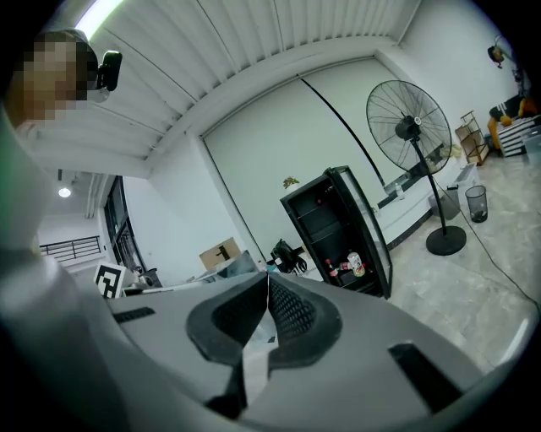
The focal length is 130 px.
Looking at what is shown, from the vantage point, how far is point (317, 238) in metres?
1.085

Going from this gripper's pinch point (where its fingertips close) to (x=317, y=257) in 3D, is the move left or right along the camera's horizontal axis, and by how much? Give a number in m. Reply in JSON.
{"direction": "right", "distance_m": 0.322}

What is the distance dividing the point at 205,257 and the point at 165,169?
1.585m

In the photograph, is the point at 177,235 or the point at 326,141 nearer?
the point at 326,141

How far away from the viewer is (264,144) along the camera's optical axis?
1.516 metres

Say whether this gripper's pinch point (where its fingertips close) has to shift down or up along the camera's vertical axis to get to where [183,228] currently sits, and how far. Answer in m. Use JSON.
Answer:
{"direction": "down", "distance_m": 0.172}

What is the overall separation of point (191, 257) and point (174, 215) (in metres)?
0.679

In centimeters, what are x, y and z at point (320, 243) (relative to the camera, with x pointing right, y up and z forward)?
(44.6, -27.6, 107.5)

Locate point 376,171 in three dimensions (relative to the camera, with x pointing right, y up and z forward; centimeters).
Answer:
(128.4, 49.6, 124.5)

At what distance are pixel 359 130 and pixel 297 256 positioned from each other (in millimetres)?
1748

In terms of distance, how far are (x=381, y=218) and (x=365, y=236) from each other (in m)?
0.831

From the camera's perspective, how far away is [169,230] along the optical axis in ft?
5.558

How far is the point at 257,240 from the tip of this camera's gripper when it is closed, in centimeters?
154.5

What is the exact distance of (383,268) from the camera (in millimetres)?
650

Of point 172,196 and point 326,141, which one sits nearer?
point 326,141

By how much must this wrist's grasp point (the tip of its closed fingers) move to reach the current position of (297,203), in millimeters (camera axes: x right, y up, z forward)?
(217, 120, 856)

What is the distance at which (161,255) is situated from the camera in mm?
1787

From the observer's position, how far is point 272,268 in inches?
56.66

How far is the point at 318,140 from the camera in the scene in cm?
136.9

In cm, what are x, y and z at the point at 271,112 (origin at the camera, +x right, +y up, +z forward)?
(1.5, 136.1, 147.2)

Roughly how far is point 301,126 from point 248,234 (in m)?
1.539

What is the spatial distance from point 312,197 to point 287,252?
2.235 ft

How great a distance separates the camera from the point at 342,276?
90.9cm

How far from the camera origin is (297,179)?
1.451 m

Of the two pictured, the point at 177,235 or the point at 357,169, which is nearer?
the point at 357,169
